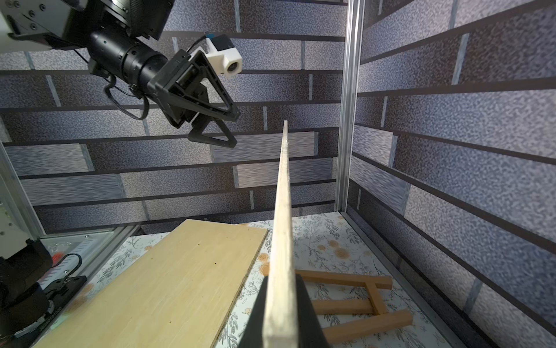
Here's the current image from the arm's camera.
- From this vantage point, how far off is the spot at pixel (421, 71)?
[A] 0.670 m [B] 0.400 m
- B
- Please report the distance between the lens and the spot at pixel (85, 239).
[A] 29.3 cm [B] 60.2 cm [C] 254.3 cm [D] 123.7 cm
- B
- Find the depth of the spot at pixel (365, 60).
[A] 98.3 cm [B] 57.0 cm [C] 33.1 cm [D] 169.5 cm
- B
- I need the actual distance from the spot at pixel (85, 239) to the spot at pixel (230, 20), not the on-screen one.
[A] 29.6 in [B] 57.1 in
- A
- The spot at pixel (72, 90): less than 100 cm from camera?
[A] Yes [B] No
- A
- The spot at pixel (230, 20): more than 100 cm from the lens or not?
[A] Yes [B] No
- B
